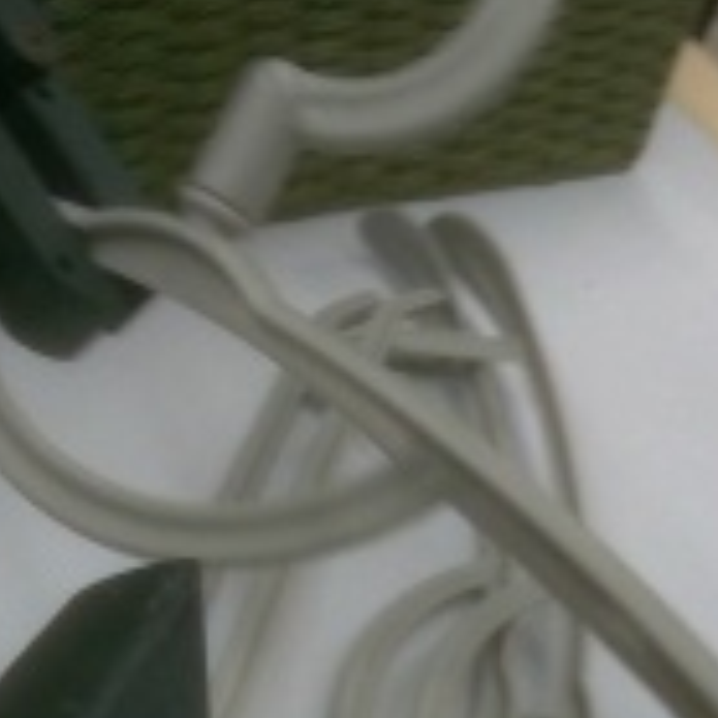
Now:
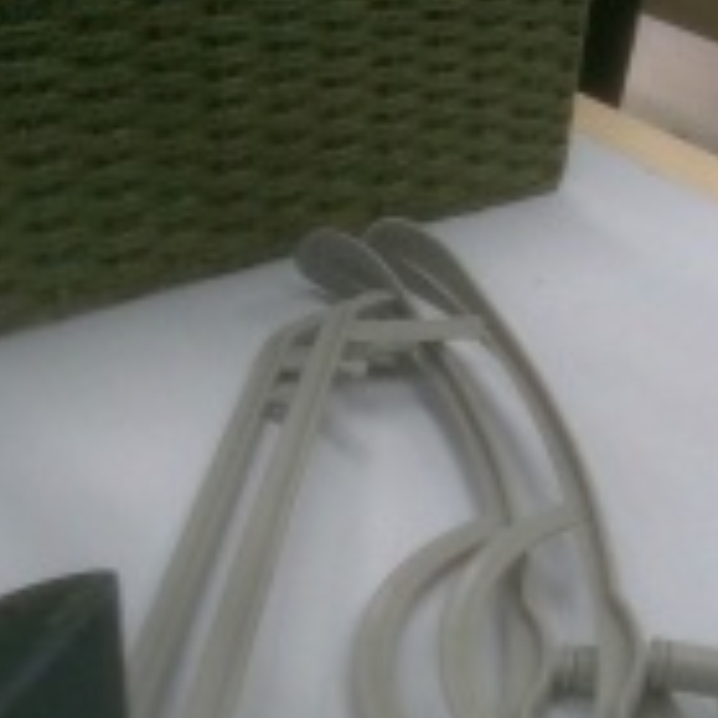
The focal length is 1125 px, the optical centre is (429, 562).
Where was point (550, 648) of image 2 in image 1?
[514, 714]
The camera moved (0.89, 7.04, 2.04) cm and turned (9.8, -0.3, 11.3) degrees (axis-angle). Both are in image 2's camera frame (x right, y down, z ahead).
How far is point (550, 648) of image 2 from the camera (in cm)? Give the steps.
In image 1: (514, 714)
Lens distortion: small
Without the rotation = (514, 714) rotated by (-9.8, 0.3, -11.3) degrees = (572, 894)
Disparity in y = 894 − 648 = 246 px
Pixels from centre = 894 − 562 = 332 px
Depth = (focal length × move down − pixels from centre × move ahead) / disparity = (1125 × 7.04 − 332 × 2.04) / 246 = (7920 − 677.28) / 246 = 7242.72 / 246 = 29.4 cm
